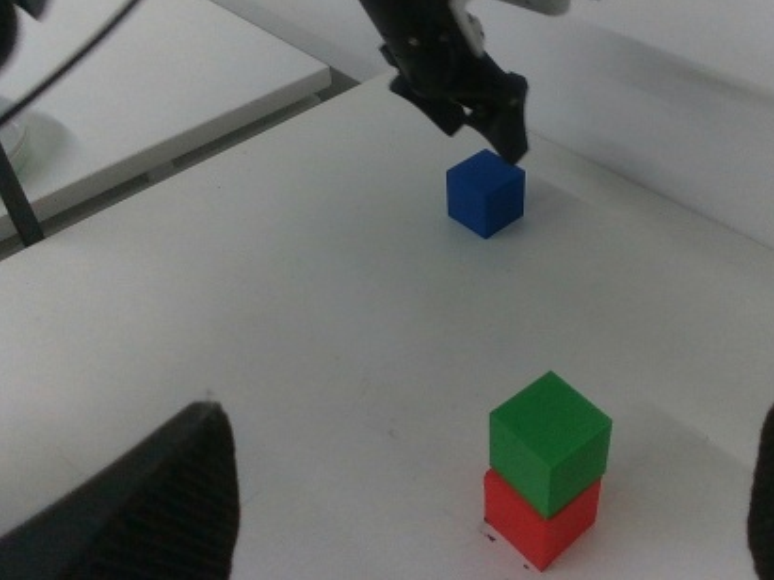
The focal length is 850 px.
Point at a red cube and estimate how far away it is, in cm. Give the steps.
Position in the image: (539, 520)
Endpoints: (484, 517), (589, 528)
Size in pixels = sqrt((589 - 484)^2 + (528 - 517)^2) = 106 px
Physical size ≈ 6.6 cm
Depth = focal length * physical size / size in pixels = 850 * 6.6 / 106 = 52.9 cm
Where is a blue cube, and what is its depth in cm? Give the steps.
Position in the image: (486, 194)
Endpoints: (485, 151), (485, 238)
Size in pixels = 238 - 151 = 87 px
Physical size ≈ 7.9 cm
Depth = focal length * physical size / size in pixels = 850 * 7.9 / 87 = 77.2 cm
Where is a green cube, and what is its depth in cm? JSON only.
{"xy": [548, 439], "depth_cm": 46.4}
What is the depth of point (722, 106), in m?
0.708
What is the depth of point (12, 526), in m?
0.561
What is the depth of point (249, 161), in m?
0.867
